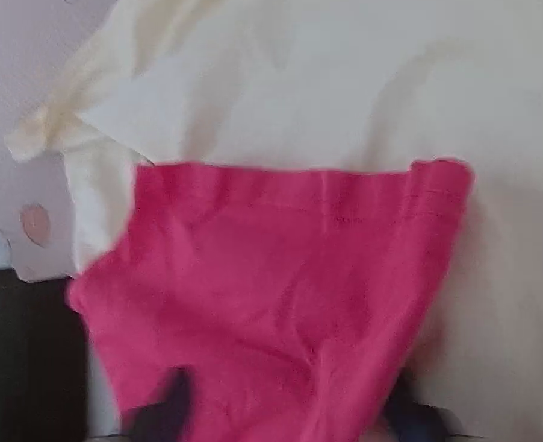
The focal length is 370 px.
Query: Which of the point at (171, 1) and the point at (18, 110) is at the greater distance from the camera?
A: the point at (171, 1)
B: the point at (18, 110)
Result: B
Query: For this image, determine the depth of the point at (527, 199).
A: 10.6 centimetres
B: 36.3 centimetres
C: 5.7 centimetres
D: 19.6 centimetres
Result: A
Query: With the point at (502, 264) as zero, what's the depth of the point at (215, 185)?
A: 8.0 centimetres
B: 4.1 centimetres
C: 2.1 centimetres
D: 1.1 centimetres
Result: A
